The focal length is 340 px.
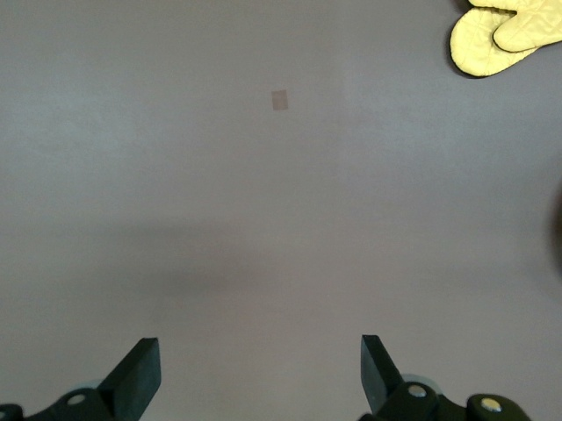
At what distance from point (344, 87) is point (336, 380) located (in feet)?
1.633

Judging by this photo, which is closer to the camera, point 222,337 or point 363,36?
point 363,36

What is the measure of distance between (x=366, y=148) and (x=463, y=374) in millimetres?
429

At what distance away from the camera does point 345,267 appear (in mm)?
569

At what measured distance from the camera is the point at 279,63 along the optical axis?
0.525m

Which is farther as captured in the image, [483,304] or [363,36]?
[483,304]

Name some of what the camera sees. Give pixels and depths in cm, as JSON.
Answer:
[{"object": "oven mitt", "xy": [504, 34], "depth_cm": 48.4}]

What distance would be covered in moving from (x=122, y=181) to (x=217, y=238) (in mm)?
183

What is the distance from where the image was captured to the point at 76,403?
10.2 centimetres

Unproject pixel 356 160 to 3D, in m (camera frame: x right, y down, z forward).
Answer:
(0.117, -0.087, 0.542)

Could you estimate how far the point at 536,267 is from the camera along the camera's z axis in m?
0.559

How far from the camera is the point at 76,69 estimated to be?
1.760ft

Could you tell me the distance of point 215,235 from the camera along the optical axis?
568 mm

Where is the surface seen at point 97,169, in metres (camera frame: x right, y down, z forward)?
(-0.307, -0.074, 0.559)

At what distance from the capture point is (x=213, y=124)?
21.33 inches

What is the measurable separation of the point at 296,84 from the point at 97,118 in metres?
0.326

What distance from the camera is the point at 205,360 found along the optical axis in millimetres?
603
